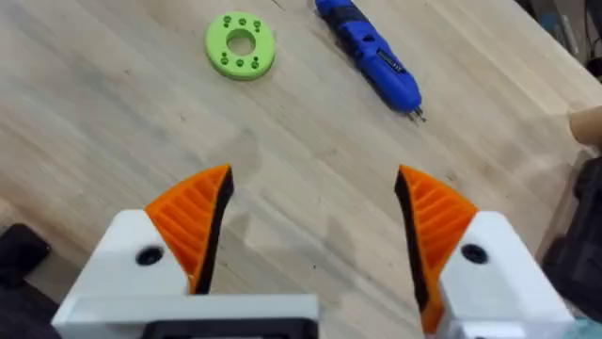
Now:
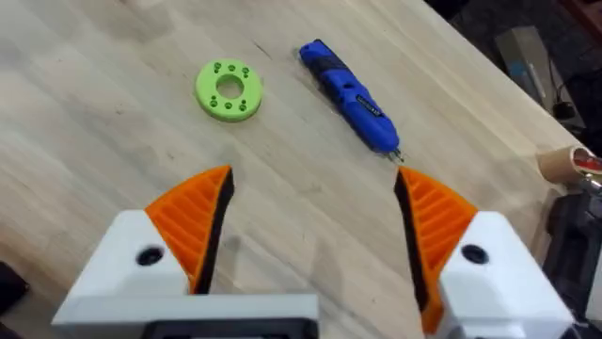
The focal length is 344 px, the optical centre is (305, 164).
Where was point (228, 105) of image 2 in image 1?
[239, 63]
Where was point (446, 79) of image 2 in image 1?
[474, 32]
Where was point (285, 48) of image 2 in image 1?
out of view
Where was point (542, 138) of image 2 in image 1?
[575, 96]
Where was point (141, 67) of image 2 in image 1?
[148, 23]
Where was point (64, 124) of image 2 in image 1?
[72, 85]
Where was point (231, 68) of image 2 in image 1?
[242, 22]
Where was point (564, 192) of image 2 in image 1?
[596, 154]
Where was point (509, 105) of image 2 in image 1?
[542, 60]
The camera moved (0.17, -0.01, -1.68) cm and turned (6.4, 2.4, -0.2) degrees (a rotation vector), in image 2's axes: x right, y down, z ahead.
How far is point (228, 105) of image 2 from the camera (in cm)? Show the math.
Match in image 1: (239, 63)
Lens distortion: small
With the camera's turn undone = (239, 63) rotated by (-6.4, -2.4, 0.2) degrees = (226, 103)
Disparity in x = 226 - 228 = -2 px, too small to triangulate
Depth ≈ 47.0 cm
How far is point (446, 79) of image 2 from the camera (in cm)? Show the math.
Match in image 1: (474, 32)
Lens distortion: small
With the camera's turn undone = (474, 32) rotated by (-6.4, -2.4, 0.2) degrees = (451, 77)
Disparity in x = 451 - 446 = 5 px, too small to triangulate
Depth ≈ 60.9 cm
